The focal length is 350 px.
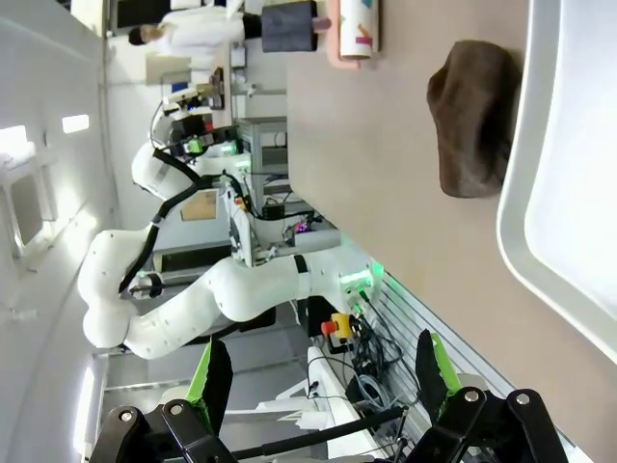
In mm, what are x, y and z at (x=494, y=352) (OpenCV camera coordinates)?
(205, 125, 336)

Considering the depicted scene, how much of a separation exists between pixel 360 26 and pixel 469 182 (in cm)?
28.2

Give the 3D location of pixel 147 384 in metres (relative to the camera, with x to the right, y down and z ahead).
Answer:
(-1.712, 1.552, 3.264)

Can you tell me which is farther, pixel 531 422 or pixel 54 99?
pixel 54 99

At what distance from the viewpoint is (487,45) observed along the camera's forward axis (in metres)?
0.25

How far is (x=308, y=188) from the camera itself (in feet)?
2.77

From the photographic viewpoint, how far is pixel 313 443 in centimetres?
54.9

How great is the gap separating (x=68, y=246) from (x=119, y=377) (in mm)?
1526

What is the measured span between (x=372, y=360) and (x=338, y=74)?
704 mm

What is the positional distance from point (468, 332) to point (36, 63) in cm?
376.3

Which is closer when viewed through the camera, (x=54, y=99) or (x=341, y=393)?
(x=341, y=393)

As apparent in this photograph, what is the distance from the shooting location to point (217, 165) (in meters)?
2.14

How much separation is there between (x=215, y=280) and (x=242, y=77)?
5.22 meters

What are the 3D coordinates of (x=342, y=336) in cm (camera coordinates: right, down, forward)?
(10.1, 28.1, 98.8)

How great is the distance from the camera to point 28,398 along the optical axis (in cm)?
172.7

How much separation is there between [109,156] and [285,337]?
463.1cm

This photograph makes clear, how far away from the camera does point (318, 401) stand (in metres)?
1.02

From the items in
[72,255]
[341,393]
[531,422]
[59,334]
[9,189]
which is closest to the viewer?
[531,422]

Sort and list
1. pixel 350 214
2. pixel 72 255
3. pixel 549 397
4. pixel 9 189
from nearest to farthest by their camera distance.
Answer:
pixel 549 397
pixel 350 214
pixel 9 189
pixel 72 255

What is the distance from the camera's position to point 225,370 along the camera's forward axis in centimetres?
13.0

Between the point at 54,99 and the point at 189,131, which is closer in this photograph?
the point at 189,131

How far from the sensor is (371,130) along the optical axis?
1.737 feet

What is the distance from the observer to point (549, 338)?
0.26 metres
